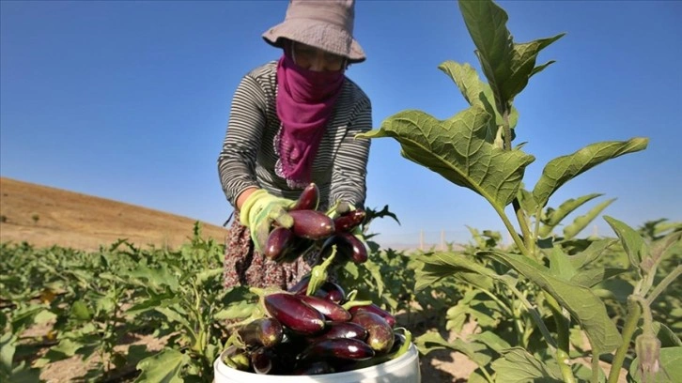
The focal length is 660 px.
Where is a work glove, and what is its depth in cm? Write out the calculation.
Position in the image: (264, 216)
Opposite edges: (251, 238), (275, 196)
Span in the image = sqrt((275 - 251)**2 + (238 - 196)**2) = 48 px
Actual span ~ 11.6 cm
Depth = focal length * actual span / span in the image = 660 * 11.6 / 48 = 159.5 cm
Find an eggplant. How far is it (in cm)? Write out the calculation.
Position in the image: (337, 350)
Opposite edges: (299, 354), (372, 349)
Span in the image = sqrt((372 - 299)**2 + (354 - 349)**2) = 73 px
Actual span ~ 11.5 cm
Depth = focal length * actual span / span in the image = 660 * 11.5 / 73 = 104.0 cm
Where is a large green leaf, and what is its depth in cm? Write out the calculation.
Position in the image: (457, 151)
Opposite edges: (386, 119), (519, 179)
Span in the image = sqrt((519 - 386)**2 + (179 - 119)**2) = 146 px
Actual span ~ 20.0 cm
Depth = focal length * actual span / span in the image = 660 * 20.0 / 146 = 90.4 cm
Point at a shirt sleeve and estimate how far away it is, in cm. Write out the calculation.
Position in the image: (242, 139)
Opposite edges: (231, 204), (253, 77)
Span in the image = sqrt((253 - 231)**2 + (204 - 77)**2) = 129 px
Actual span ~ 39.2 cm
Depth = focal length * actual span / span in the image = 660 * 39.2 / 129 = 200.6 cm
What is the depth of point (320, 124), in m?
2.167
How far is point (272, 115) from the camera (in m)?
2.154
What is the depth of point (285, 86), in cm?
210.8
